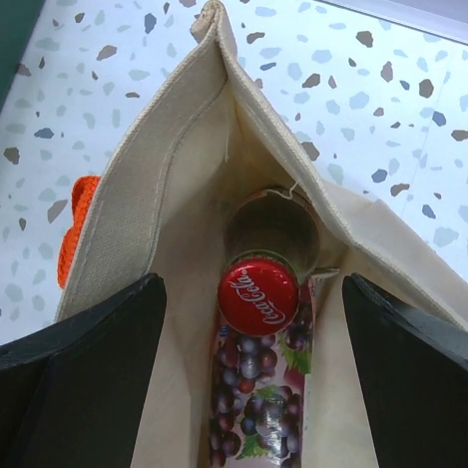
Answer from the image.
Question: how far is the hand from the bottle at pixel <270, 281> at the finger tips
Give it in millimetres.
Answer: Approximately 13 mm.

